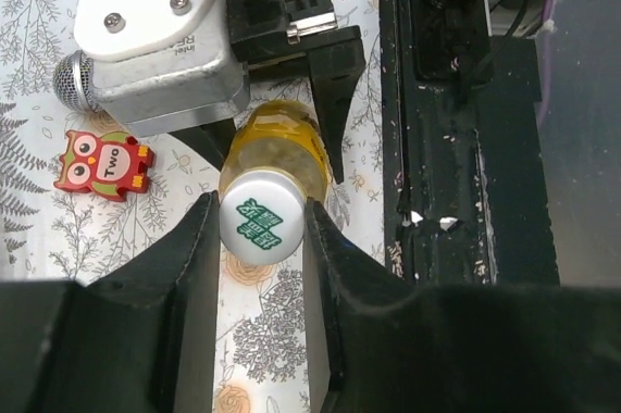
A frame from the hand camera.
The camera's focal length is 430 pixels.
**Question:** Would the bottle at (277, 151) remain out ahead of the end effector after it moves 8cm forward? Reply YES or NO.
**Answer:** NO

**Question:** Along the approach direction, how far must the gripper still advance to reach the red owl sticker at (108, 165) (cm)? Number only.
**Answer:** 12.7

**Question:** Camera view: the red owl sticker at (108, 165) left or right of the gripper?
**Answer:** left

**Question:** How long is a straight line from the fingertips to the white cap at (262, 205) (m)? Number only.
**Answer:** 0.013

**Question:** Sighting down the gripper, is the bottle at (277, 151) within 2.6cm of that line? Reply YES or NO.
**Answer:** YES

